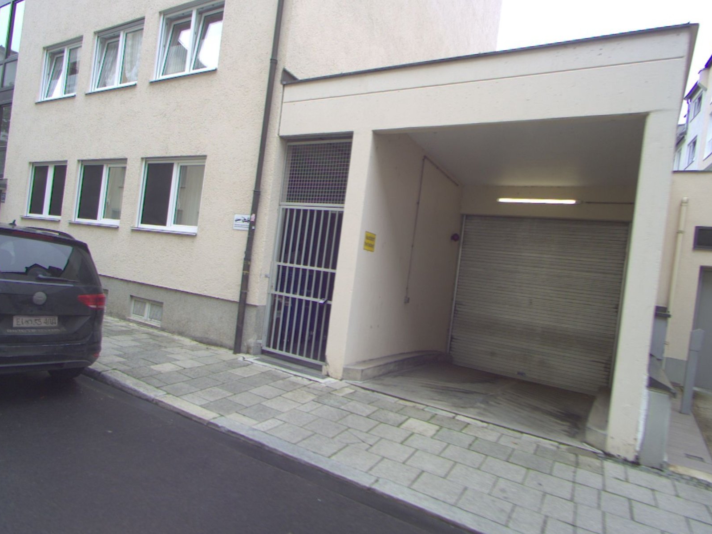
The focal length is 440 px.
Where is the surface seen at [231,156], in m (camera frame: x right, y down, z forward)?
(-2.05, -1.75, 7.19)

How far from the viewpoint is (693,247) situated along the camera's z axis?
8453 mm

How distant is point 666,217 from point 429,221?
4.17m

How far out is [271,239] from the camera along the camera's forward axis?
22.3 feet

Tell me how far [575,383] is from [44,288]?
8889 mm

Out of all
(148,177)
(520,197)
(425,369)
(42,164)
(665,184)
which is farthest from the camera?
(42,164)

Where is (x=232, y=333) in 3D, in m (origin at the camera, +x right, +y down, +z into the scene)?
(-1.98, 1.02, 6.91)

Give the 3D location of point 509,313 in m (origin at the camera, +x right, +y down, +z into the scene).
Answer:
(3.25, 0.94, 9.48)

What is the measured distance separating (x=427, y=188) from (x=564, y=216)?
3052 mm

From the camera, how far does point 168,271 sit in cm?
774

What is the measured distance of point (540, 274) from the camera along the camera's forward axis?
9263mm

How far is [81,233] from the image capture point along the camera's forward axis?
9.18 meters

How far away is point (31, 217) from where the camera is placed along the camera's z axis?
1023 cm

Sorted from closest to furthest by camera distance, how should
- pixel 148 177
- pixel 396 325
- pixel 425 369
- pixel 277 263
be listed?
pixel 277 263 < pixel 396 325 < pixel 425 369 < pixel 148 177

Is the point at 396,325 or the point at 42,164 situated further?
the point at 42,164

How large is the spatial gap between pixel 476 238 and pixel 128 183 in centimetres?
735

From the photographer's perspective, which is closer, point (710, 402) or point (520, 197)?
point (710, 402)

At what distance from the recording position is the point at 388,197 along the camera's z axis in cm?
658

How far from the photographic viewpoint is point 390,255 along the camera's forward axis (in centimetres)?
682

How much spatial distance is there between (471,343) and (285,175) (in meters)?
5.53

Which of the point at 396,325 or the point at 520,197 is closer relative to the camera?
the point at 396,325

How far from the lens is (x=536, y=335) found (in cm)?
919

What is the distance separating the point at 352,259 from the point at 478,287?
15.5 ft
